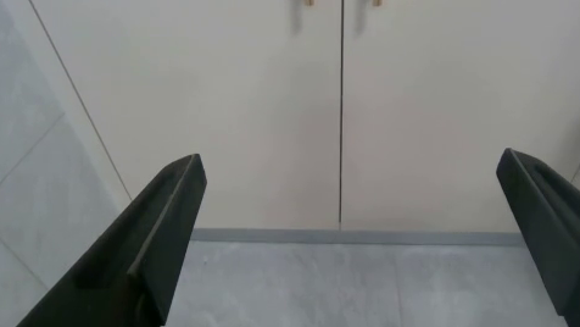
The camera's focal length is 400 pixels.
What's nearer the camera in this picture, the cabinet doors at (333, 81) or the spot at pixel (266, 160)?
The cabinet doors at (333, 81) is nearer the lens.
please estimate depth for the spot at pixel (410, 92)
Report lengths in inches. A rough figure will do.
That's 24 inches.
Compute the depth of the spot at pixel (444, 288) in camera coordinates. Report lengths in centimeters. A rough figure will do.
Depth: 84 centimeters.
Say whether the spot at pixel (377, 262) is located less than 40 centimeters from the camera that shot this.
No.
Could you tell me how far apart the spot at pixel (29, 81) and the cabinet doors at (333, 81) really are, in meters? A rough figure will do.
I get 0.44 meters.
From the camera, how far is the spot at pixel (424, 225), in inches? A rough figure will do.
Around 32 inches.
